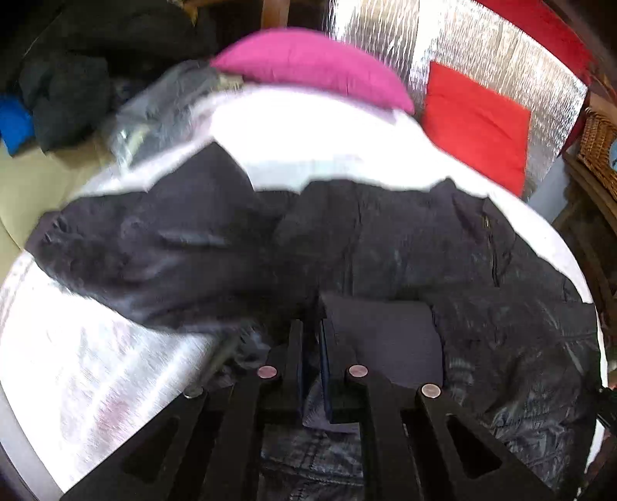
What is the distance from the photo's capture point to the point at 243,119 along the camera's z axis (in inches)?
15.10

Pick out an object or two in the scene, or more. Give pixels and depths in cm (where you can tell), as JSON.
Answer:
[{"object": "large dark padded jacket", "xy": [386, 239], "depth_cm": 21.4}, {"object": "silver foil panel", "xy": [463, 42]}, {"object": "pink pillow", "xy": [312, 66], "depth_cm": 31.0}, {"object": "wicker basket", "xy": [598, 147]}, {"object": "red cushion", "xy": [478, 120], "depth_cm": 46.1}, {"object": "white bedcover", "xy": [309, 131], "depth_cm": 37.0}]

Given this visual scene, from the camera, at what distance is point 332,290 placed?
169 mm

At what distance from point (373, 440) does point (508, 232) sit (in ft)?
1.247

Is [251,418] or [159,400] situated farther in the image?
[159,400]

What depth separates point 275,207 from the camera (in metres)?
0.208

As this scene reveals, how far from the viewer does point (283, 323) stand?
14.1 cm

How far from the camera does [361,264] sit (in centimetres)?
19.1

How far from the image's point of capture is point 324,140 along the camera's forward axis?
1.208 feet

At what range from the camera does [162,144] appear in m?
0.342

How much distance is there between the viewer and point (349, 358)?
0.287 ft

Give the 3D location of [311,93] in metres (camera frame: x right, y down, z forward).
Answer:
(0.009, -0.331, 0.371)

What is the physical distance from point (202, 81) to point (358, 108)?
0.324 metres

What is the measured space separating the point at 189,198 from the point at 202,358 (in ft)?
0.404

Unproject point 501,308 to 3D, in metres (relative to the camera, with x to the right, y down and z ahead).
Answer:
(0.202, 0.046, 0.180)

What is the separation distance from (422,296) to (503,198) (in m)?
0.443

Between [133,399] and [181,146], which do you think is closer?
[133,399]

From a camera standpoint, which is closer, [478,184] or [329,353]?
[329,353]
